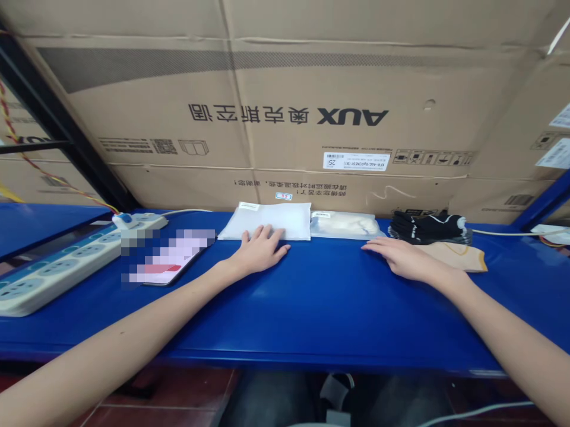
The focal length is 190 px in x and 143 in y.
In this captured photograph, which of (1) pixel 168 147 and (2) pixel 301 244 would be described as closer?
(2) pixel 301 244

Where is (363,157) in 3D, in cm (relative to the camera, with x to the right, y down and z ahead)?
(17.5, -16.5, 39.8)

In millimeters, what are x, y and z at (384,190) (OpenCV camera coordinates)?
(256, -79, 451)

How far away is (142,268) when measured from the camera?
0.374 metres

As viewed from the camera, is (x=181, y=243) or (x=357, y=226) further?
(x=181, y=243)

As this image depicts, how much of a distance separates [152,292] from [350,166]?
48.2 centimetres

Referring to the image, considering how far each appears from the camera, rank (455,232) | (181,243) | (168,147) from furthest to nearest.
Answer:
(181,243), (168,147), (455,232)

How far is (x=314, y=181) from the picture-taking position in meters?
0.470

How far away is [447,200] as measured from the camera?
45.0cm

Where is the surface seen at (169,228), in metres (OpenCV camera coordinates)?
(-0.292, 0.053, 0.556)

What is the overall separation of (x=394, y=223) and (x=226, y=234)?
0.393 m

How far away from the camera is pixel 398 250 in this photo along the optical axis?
29.3cm

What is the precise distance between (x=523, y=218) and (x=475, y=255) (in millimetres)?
329

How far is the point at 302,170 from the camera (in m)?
0.451

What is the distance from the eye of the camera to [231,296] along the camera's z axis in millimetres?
308

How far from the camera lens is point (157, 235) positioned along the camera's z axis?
53.4 cm

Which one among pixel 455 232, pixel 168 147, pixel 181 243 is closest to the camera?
pixel 455 232

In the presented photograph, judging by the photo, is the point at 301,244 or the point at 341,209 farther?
the point at 341,209

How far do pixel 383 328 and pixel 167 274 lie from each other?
37.2 centimetres

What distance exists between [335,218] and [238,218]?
9.65 inches

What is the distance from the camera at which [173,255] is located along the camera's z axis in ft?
1.820

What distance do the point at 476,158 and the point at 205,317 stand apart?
2.150 feet

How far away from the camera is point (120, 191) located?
61.3 centimetres
